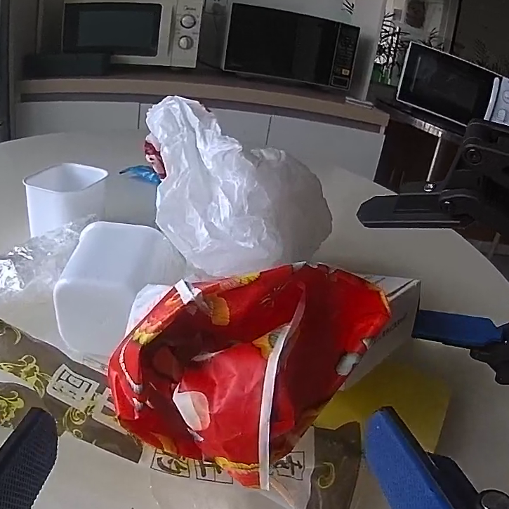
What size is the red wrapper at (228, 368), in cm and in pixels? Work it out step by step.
True size ≈ 8.7 cm
Opposite edges: (167, 452), (306, 263)
Size in pixels = √((306 − 167)² + (452 − 263)²) = 235 px
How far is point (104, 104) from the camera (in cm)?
114.5
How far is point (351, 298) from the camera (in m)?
0.154
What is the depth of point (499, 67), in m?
1.765
